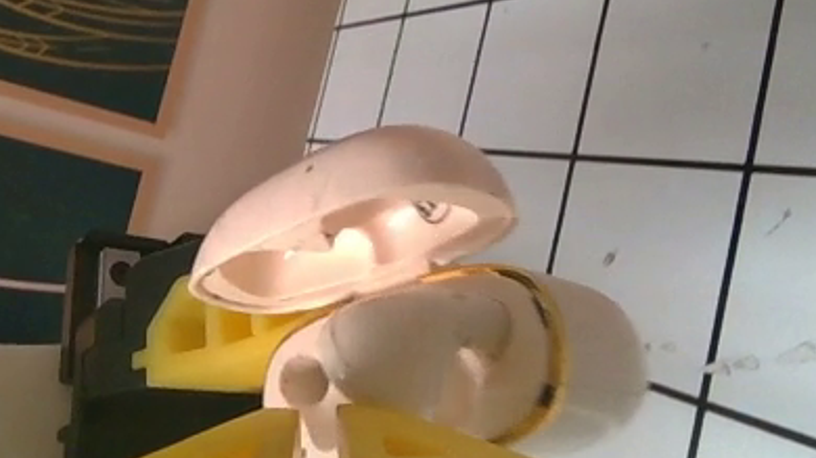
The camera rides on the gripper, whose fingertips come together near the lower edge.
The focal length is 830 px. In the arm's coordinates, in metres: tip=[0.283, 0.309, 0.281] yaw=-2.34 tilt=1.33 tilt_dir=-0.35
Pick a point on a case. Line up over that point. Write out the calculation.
Case: pixel (584, 367)
Spot straight below the gripper: right of the image
Offset right in the image ≈ 0.013 m (as if seen from straight overhead; perspective puts the point's pixel left of the landing spot)
Offset up in the image ≈ 0.011 m
Image right, in the arm's axes = (cos(yaw), sin(yaw)) = (cos(-2.34), sin(-2.34)) = (-0.696, -0.718)
Image up, in the arm's axes = (-sin(yaw), cos(yaw)) = (0.718, -0.696)
Move = offset right × image right + offset up × image up = 0.013 × (-0.696, -0.718) + 0.011 × (0.718, -0.696) = (-0.001, -0.017) m
Target = tip + move = (0.283, 0.309) + (-0.001, -0.017) = (0.282, 0.292) m
Length of the move = √((-0.001)² + (-0.017)²) = 0.017 m
Already lined up (within 0.02 m)? 0.017 < 0.02, so yes
